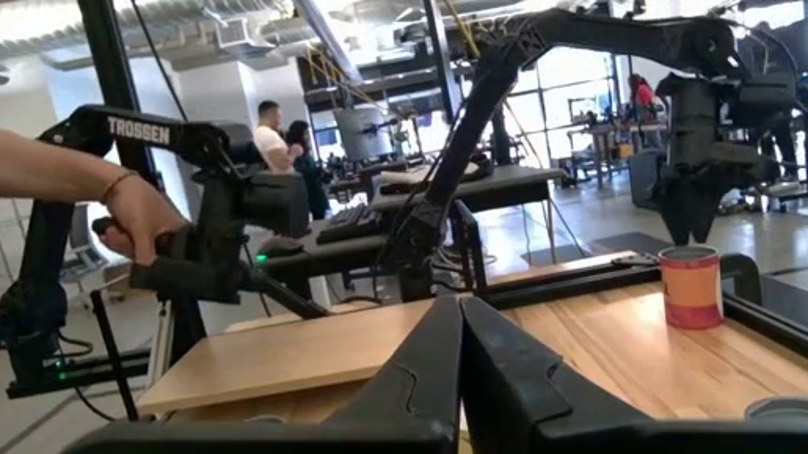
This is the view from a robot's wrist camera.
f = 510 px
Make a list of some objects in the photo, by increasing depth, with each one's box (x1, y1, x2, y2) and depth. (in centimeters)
1. wooden board: [138, 300, 431, 415]; 61.0 cm
2. black keyboard: [317, 204, 380, 243]; 127.7 cm

